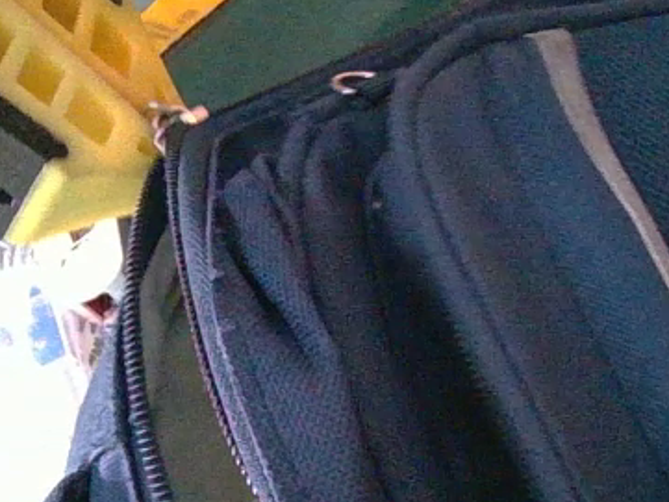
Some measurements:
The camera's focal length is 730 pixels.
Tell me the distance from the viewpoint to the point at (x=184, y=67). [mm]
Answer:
~313 mm.
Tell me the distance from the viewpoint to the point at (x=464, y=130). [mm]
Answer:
~137 mm.
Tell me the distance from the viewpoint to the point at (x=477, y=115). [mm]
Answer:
~142 mm.
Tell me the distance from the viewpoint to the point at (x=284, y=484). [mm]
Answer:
~81 mm.
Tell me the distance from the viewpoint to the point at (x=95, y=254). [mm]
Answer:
~268 mm.
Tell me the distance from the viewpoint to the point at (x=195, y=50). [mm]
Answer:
~317 mm.
